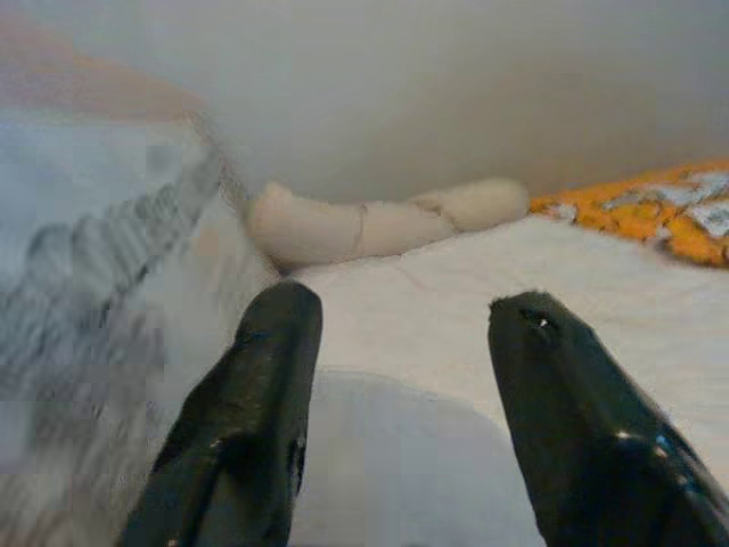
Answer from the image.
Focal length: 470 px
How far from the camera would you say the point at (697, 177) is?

1269mm

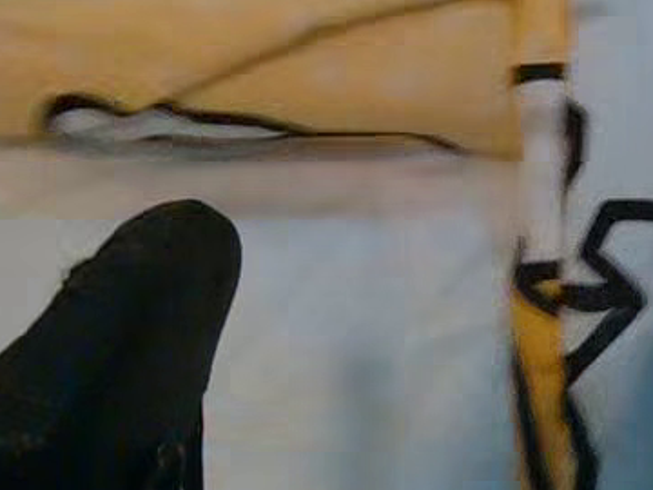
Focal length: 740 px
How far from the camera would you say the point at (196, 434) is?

91mm

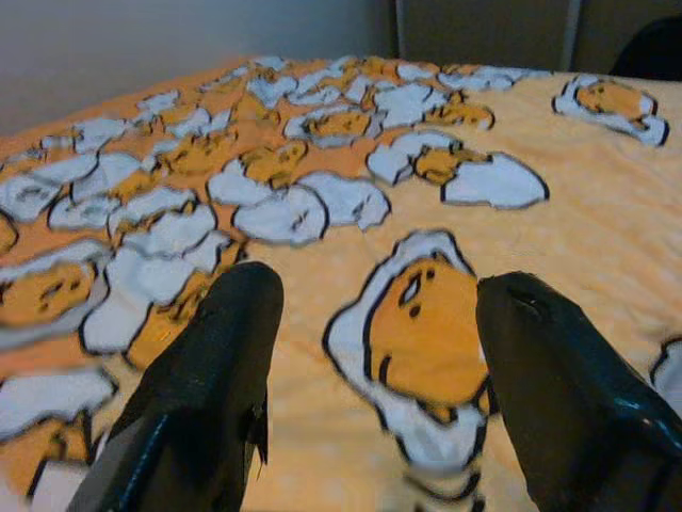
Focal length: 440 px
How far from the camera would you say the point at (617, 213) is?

415mm

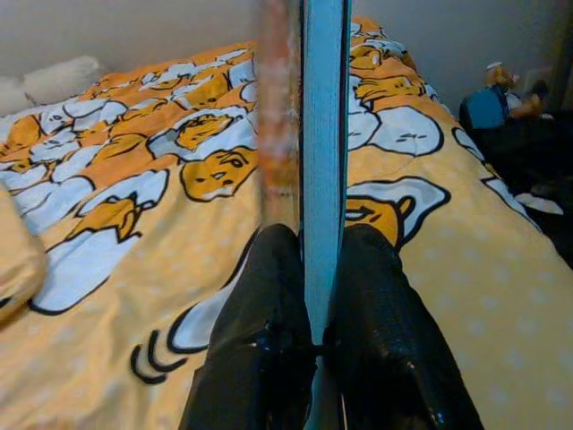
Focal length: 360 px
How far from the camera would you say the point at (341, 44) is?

72mm

